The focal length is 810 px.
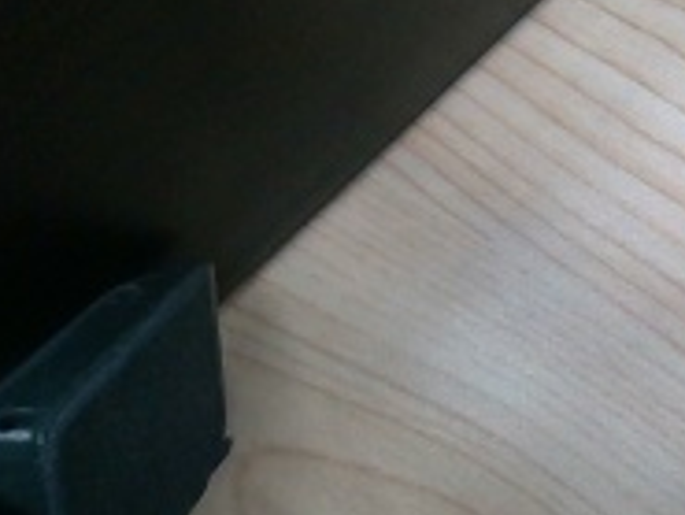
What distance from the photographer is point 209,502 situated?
10.0 cm

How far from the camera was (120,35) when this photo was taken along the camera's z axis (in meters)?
0.075

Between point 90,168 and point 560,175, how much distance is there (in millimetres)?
66

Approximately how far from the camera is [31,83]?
2.79 inches

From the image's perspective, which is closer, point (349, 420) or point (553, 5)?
point (349, 420)

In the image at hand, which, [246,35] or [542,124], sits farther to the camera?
[542,124]

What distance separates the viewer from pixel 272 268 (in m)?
0.115

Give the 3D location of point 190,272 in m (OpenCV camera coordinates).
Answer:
(-0.016, 0.002, 0.088)

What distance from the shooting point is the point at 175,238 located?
0.096m

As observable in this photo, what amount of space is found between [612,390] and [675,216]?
0.029 metres

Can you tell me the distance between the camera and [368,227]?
0.381ft

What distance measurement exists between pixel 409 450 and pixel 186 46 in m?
0.053

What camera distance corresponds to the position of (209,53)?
0.084 m

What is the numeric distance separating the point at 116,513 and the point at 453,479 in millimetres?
44

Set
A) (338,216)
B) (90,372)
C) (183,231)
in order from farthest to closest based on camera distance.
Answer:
1. (338,216)
2. (183,231)
3. (90,372)

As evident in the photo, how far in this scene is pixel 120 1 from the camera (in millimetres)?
73

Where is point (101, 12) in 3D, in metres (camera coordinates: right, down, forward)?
(-0.020, -0.021, 0.072)

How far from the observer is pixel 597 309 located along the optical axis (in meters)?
0.105

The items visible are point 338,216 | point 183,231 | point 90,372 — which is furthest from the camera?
point 338,216

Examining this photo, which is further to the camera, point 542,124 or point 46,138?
point 542,124

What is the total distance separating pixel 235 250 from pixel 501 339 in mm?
37

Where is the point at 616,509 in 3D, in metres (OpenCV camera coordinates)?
(0.033, 0.030, 0.092)

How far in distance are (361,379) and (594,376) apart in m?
0.030
